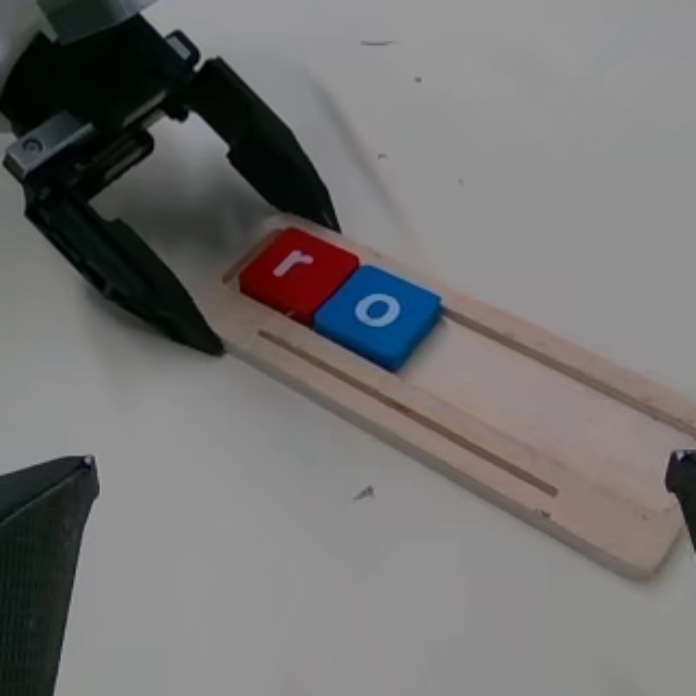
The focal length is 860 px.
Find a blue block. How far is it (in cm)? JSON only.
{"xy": [379, 316], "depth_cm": 26.4}
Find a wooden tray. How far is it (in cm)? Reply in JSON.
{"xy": [504, 405], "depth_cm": 25.2}
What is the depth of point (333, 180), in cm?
31.7
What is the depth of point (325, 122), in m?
0.335
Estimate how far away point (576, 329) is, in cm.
26.8
